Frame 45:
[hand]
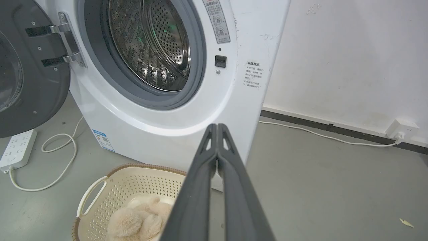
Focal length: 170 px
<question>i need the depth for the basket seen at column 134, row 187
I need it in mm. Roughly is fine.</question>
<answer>Approximately 551 millimeters.</answer>
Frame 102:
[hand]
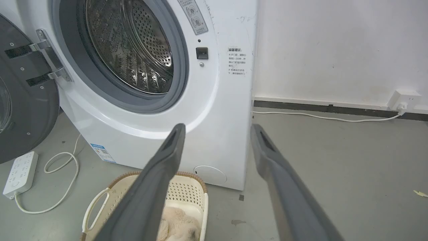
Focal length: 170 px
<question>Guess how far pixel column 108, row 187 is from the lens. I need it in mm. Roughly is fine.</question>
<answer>Approximately 458 millimeters.</answer>
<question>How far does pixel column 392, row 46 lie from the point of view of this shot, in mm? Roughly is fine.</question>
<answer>Approximately 618 millimeters.</answer>
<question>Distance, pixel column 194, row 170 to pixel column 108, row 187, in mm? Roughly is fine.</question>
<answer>Approximately 252 millimeters.</answer>
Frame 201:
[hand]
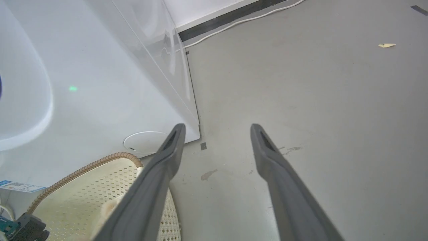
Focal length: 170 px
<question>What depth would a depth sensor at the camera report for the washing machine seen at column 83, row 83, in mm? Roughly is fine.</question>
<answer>Approximately 228 millimeters.</answer>
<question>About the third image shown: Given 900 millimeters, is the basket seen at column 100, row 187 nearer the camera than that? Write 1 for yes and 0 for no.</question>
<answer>1</answer>
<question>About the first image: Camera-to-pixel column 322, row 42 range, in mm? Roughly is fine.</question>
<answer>Approximately 665 millimeters.</answer>
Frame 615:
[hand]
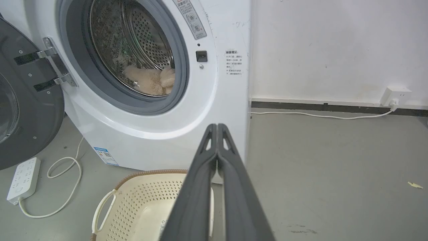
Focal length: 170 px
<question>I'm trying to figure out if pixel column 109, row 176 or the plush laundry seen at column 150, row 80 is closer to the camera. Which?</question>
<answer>The plush laundry seen at column 150, row 80.</answer>
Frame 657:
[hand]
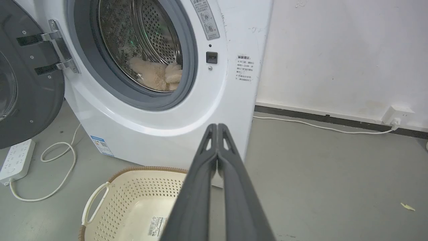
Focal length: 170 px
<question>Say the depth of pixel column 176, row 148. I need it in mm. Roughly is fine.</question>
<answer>Approximately 510 millimeters.</answer>
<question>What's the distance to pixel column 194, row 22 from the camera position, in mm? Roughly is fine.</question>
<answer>Approximately 294 millimeters.</answer>
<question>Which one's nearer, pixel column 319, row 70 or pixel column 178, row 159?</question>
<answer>Pixel column 178, row 159.</answer>
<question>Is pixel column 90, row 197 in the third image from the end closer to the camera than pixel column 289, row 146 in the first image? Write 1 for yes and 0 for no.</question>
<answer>1</answer>
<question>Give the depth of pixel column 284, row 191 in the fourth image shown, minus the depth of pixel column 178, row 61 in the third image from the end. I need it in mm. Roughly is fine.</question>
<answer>91 millimeters.</answer>
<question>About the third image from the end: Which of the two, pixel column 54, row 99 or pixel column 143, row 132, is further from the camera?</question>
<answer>Pixel column 143, row 132.</answer>
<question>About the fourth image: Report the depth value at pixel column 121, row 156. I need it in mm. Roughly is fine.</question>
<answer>Approximately 638 millimeters.</answer>
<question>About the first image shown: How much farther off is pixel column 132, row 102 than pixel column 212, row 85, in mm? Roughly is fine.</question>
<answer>Approximately 128 millimeters.</answer>
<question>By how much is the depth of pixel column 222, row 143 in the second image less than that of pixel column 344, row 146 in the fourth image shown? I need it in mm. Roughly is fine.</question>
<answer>277 millimeters.</answer>
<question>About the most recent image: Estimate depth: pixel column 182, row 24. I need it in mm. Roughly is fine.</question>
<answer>Approximately 300 millimeters.</answer>
